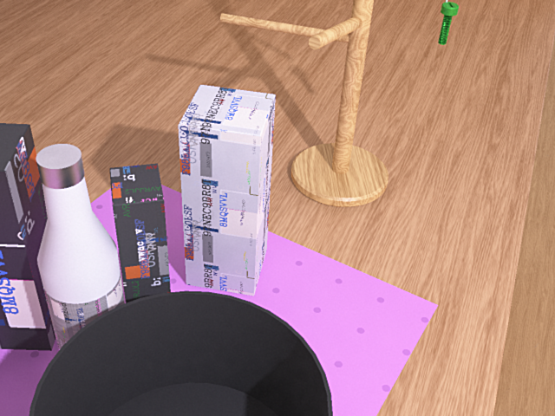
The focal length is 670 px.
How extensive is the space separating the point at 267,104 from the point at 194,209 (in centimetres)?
11.8

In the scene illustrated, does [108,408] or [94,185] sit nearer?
[108,408]

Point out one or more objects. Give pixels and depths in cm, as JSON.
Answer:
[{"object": "bottle", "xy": [74, 247], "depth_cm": 48.3}, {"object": "box", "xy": [140, 230], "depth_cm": 51.0}, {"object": "bolt", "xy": [448, 13], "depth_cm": 60.8}]

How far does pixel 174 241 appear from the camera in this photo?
734mm

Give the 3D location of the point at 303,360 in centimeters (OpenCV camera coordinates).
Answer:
(1.9, 11.3, 49.7)

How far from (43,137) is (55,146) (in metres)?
0.441

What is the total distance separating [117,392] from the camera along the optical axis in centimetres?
55.4

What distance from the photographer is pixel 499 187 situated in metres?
0.841

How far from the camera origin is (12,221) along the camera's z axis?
0.511m

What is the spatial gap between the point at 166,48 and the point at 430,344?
67.7cm

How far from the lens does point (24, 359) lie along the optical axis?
603 mm

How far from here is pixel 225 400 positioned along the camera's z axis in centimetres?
57.7

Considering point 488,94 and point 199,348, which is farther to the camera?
point 488,94

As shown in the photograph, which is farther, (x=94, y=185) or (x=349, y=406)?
(x=94, y=185)

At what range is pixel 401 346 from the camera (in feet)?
2.094

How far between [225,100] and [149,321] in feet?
0.669

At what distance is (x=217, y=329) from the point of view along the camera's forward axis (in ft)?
1.785

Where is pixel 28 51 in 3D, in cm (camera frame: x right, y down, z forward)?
(-39.6, -24.9, 105.6)
